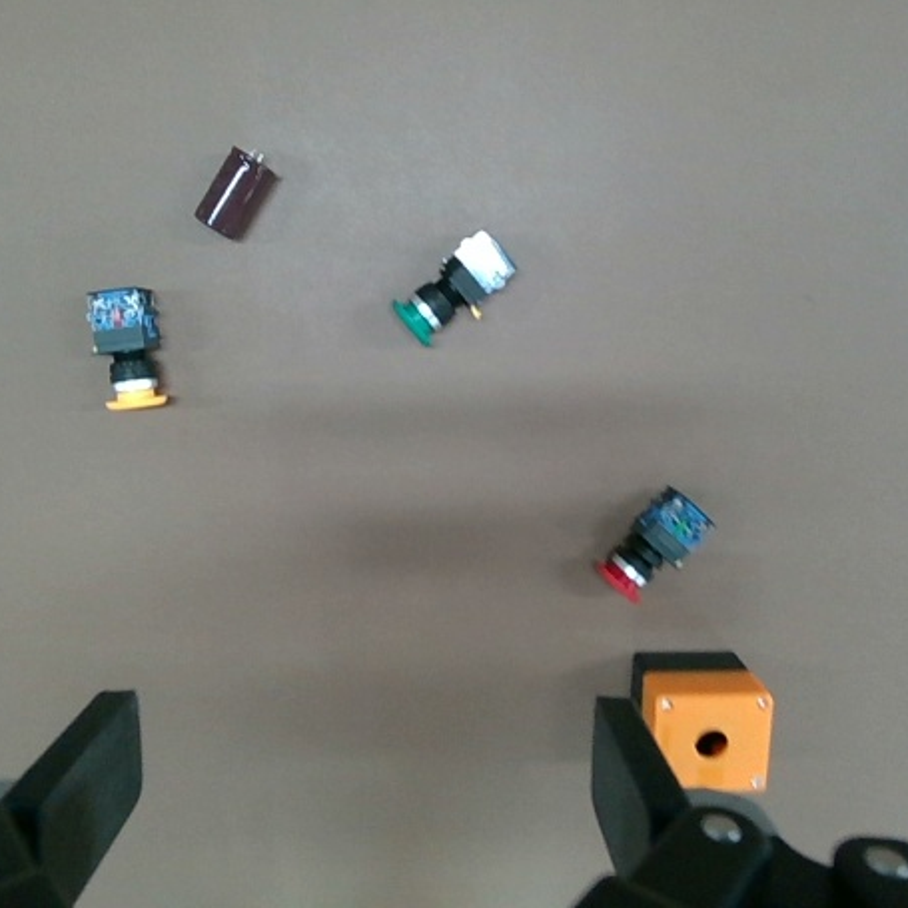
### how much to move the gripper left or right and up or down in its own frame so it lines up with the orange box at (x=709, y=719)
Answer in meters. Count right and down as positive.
0.203, 0.170

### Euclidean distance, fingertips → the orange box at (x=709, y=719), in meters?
0.421

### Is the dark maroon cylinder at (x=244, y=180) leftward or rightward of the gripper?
left

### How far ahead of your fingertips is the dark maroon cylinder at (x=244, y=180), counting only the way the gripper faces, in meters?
0.342

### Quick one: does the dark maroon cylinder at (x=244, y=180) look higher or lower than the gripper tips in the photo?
higher

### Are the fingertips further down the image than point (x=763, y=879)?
no

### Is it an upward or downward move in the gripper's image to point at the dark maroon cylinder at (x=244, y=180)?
up

